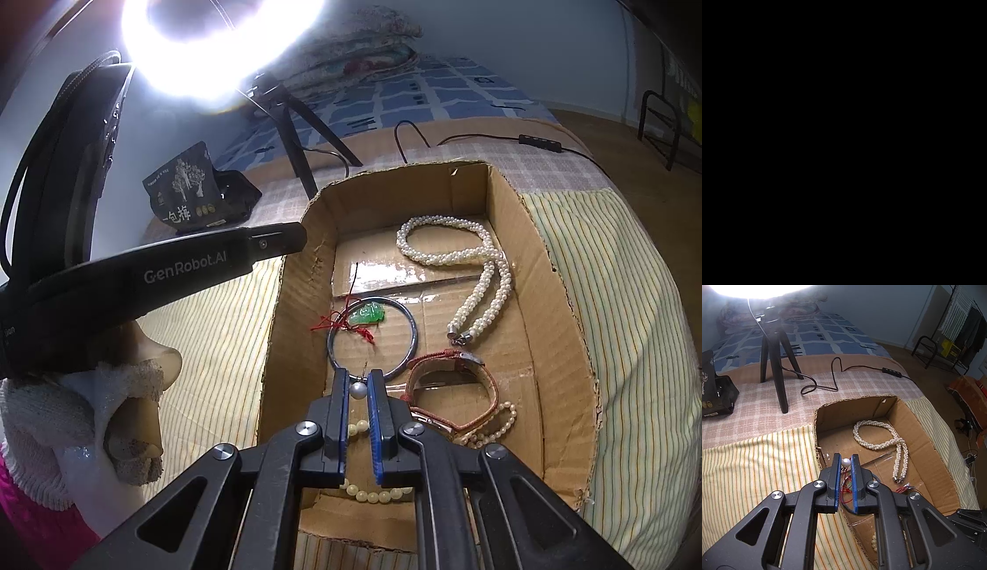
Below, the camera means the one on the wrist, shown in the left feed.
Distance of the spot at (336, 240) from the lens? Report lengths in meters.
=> Its depth is about 0.269 meters.
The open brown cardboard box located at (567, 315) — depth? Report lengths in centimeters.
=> The camera is 11.5 centimeters from the open brown cardboard box located at (567, 315).
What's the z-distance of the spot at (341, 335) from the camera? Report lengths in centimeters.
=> It's 21.8 centimeters away.
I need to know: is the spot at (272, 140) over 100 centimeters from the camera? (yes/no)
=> No
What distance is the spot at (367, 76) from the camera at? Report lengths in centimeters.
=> About 74.0 centimeters from the camera.
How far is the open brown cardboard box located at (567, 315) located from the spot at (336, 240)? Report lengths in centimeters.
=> ~21.6 centimeters
